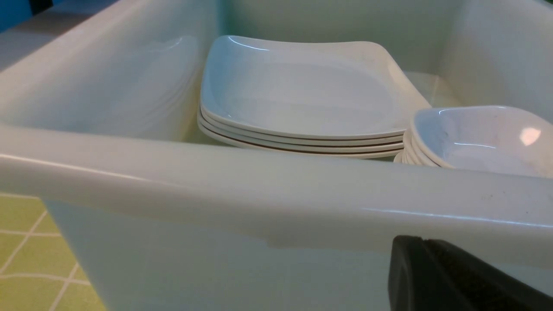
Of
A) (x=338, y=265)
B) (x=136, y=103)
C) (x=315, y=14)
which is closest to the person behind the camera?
(x=338, y=265)

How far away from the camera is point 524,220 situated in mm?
121

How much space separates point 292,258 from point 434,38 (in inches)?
19.99

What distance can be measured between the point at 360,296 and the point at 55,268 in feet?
0.703

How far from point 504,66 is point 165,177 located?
0.412 meters

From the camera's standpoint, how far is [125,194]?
4.96 inches

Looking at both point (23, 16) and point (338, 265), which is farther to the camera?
point (23, 16)

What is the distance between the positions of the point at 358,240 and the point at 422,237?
20 mm

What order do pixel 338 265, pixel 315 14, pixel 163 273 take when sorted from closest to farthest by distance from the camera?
pixel 338 265, pixel 163 273, pixel 315 14

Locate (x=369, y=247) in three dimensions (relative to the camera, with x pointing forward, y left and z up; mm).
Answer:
(125, -29, -28)

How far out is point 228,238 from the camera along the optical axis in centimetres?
15.3

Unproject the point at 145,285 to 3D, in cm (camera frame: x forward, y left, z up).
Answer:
(19.7, 6.7, -6.3)

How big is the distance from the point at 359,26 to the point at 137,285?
0.480 meters

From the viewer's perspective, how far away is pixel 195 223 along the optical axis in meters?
0.128

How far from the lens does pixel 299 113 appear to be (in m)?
0.412

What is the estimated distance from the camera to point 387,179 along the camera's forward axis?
13.3cm

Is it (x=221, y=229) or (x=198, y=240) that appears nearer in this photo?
(x=221, y=229)

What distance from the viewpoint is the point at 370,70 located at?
0.492m

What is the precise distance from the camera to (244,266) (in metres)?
0.167

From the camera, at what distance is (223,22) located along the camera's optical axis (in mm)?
556

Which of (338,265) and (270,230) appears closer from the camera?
(270,230)

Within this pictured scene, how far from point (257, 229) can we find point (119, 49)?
18.9cm

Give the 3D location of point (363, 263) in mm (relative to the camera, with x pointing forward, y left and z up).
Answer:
(148, -33, -39)
